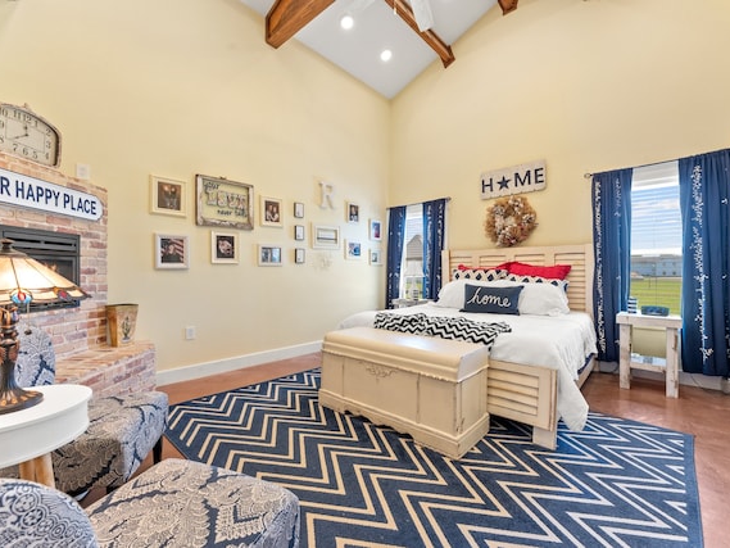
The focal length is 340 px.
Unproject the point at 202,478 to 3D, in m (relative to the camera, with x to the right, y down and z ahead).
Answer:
(-0.53, 0.67, 1.13)

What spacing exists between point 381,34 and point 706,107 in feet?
11.4

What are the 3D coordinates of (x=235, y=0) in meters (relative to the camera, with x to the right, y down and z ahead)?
(-1.34, -2.84, 3.59)

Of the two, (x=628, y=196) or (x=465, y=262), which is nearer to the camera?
(x=628, y=196)

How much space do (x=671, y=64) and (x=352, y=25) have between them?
10.7ft

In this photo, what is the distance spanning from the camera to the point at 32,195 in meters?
2.13

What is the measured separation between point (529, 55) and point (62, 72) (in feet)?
14.9

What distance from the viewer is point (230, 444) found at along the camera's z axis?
2.12m

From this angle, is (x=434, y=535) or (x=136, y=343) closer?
(x=434, y=535)

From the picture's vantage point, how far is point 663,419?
7.89ft

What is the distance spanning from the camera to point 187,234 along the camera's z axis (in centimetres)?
335

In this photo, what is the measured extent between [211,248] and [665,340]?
4504mm

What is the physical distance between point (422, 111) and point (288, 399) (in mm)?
4370

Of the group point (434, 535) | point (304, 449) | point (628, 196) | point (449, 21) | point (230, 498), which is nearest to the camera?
point (230, 498)

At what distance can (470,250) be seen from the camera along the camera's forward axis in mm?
4391

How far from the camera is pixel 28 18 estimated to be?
2.50 m

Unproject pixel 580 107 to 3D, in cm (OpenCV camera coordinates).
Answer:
(233, -180, 362)

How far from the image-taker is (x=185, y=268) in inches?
131

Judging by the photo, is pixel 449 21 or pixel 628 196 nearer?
pixel 628 196

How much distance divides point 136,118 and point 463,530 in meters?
3.77

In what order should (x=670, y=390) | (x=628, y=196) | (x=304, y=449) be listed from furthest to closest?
(x=628, y=196) → (x=670, y=390) → (x=304, y=449)

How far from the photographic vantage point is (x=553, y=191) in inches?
150

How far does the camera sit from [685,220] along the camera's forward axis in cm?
301
